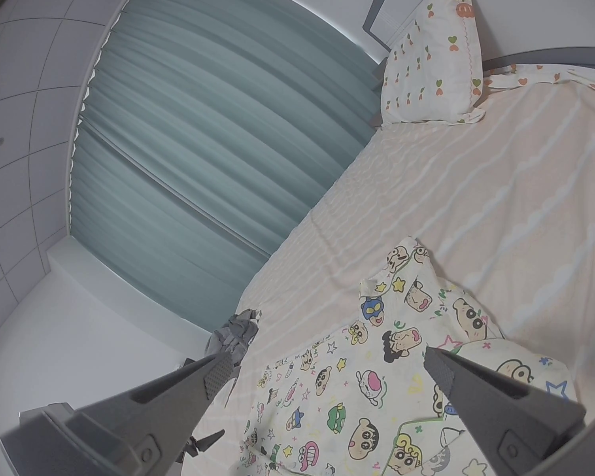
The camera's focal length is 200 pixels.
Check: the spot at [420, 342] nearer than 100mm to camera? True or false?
false
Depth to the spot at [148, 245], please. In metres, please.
I'd estimate 1.915m.
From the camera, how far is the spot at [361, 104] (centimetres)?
Somewhere near 124.4cm.
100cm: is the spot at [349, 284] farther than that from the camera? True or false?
false
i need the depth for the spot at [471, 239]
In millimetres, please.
Maybe 218mm.
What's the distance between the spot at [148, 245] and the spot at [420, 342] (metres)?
Around 2.429m.
